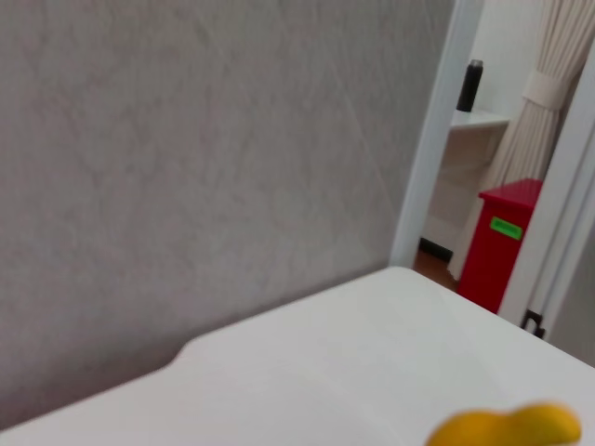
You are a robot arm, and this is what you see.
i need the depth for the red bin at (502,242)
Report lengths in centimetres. 197 cm
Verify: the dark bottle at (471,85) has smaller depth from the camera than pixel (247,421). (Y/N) N
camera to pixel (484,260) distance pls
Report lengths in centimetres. 204 cm
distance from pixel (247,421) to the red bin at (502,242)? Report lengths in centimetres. 166 cm
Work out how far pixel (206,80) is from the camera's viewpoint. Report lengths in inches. 20 in
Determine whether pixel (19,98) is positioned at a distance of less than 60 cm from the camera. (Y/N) Y
